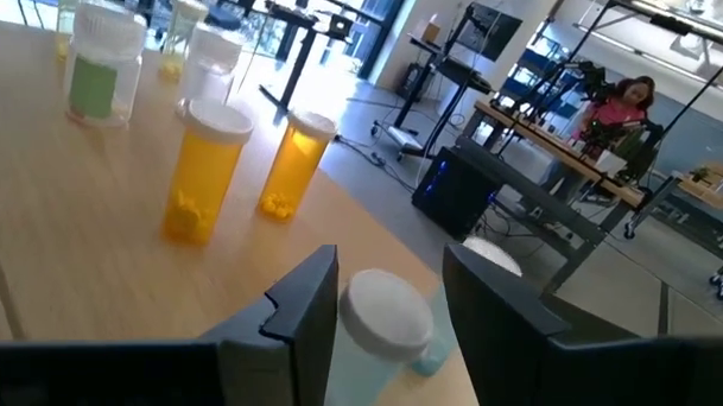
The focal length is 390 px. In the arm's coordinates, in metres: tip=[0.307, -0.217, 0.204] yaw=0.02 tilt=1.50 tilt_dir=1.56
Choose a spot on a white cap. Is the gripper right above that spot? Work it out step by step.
White cap: at (216, 120)
Spot straight below the gripper: (308, 400)
Gap right in the image ≈ -0.070 m
Gap up in the image ≈ 0.052 m
Image right, in the arm's axes = (cos(yaw), sin(yaw)) = (cos(0.02), sin(0.02)) = (1.000, 0.020)
Image up, in the arm's axes = (-sin(yaw), cos(yaw)) = (-0.020, 1.000)
Move = gap right × image right + gap up × image up = -0.070 × (1.000, 0.020) + 0.052 × (-0.020, 1.000) = (-0.071, 0.051) m
Goal = tip + move = (0.307, -0.217) + (-0.071, 0.051) = (0.236, -0.166) m
Distance to move = √((-0.071)² + 0.051²) = 0.087 m
Lined up (within 0.02 m)? 0.087 ≥ 0.02, so no
